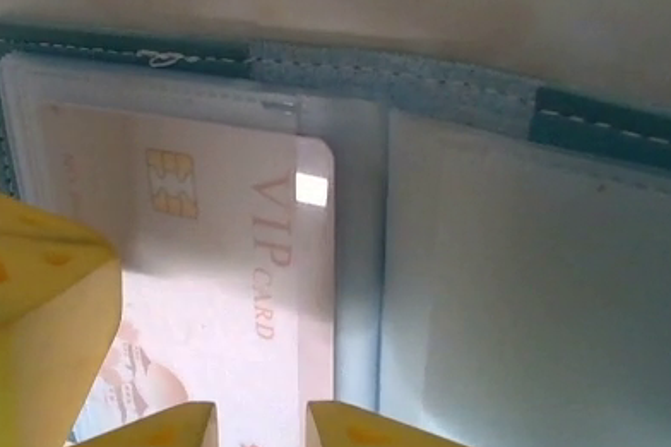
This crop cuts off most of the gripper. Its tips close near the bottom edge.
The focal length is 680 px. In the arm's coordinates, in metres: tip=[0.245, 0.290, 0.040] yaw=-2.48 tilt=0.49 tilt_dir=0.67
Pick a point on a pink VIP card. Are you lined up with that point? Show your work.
Pink VIP card: pixel (214, 213)
Where the gripper would land: (320, 348)
Error right in the picture ≈ -0.019 m
Error up in the picture ≈ 0.021 m
Picture right, in the arm's axes = (cos(yaw), sin(yaw)) = (cos(-2.48), sin(-2.48)) = (-0.789, -0.614)
Picture up, in the arm's axes = (-sin(yaw), cos(yaw)) = (0.614, -0.789)
Move = error right × picture right + error up × picture up = -0.019 × (-0.789, -0.614) + 0.021 × (0.614, -0.789) = (0.028, -0.005) m
New position = tip + move = (0.245, 0.290) + (0.028, -0.005) = (0.273, 0.285) m
Length of the move = √(0.028² + (-0.005)²) = 0.028 m
Lined up (within 0.02 m)? 0.028 ≥ 0.02, so no
